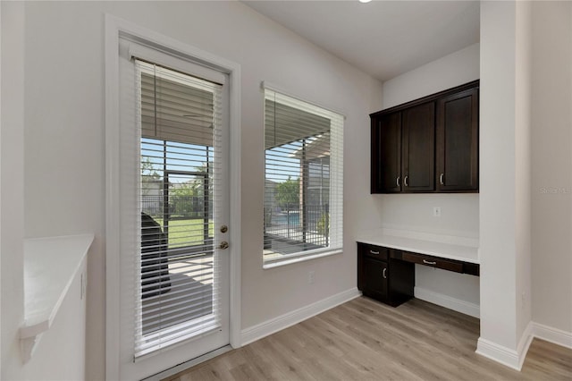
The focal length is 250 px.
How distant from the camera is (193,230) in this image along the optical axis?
2.00m

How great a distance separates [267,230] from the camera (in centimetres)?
244

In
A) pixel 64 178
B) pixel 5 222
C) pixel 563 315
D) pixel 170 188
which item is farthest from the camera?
pixel 563 315

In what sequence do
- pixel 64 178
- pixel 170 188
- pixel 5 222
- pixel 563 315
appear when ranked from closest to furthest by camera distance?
1. pixel 5 222
2. pixel 64 178
3. pixel 170 188
4. pixel 563 315

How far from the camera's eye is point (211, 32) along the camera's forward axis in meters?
2.04

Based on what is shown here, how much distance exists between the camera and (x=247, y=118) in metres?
2.25

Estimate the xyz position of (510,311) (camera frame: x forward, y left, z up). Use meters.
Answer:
(1.97, -1.77, -0.95)

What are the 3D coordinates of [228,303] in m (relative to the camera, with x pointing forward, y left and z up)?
(2.19, 0.50, -0.99)

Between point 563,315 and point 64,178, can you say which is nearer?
point 64,178

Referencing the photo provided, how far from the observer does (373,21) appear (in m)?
2.43

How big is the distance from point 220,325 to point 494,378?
212 cm

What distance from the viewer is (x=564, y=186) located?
230 cm

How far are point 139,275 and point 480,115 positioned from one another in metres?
2.98

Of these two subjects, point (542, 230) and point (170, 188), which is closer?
point (170, 188)

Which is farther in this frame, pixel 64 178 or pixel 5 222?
pixel 64 178

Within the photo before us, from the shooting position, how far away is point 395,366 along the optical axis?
1.96 metres

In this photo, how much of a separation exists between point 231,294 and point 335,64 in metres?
2.81

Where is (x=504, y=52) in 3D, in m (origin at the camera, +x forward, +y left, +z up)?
(2.01, -1.75, 1.11)

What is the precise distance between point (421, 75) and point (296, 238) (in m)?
2.69

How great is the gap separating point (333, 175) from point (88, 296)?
2502 mm

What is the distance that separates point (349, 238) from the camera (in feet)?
10.4

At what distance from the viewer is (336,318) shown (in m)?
2.69

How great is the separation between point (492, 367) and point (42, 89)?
361 cm
